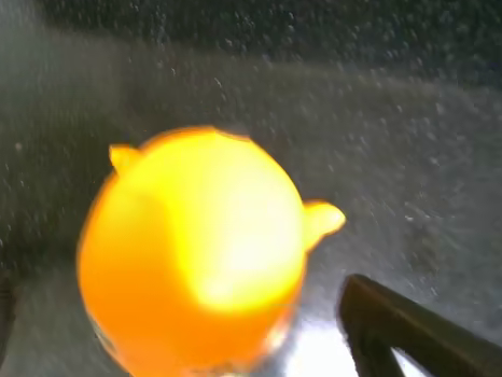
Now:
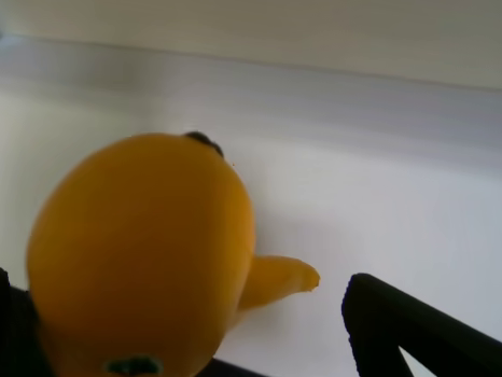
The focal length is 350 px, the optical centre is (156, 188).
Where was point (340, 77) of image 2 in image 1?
out of view
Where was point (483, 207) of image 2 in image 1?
out of view
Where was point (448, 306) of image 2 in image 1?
out of view
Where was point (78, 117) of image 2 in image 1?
out of view
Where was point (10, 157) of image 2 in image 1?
out of view
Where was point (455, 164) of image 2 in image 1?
out of view
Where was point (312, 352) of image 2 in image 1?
out of view
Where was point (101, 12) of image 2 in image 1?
out of view
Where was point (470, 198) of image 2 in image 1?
out of view
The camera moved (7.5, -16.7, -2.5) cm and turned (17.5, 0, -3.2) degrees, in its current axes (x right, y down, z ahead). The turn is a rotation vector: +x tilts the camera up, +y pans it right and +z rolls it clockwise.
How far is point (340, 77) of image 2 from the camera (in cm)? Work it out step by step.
Same point in image 1: out of view, so can't triangulate
Estimated depth: about 24.1 cm
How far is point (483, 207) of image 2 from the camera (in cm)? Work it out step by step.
Same point in image 1: out of view, so can't triangulate
Estimated depth: about 18.9 cm
